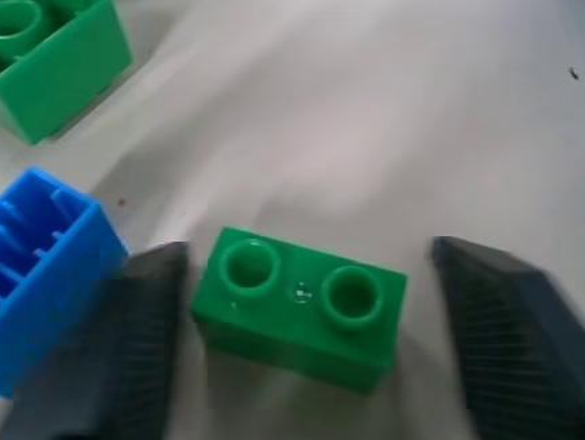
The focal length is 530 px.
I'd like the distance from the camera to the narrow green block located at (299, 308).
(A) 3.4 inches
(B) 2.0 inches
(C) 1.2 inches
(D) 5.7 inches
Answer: A
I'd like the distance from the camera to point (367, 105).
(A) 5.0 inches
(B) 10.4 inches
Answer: A
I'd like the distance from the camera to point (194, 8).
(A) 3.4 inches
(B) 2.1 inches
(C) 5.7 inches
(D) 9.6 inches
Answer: C
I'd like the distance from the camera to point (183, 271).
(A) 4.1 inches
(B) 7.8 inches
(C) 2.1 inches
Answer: A
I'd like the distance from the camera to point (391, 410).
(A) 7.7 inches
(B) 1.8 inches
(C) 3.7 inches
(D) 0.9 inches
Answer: C
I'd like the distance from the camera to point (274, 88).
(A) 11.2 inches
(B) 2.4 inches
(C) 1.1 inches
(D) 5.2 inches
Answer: D
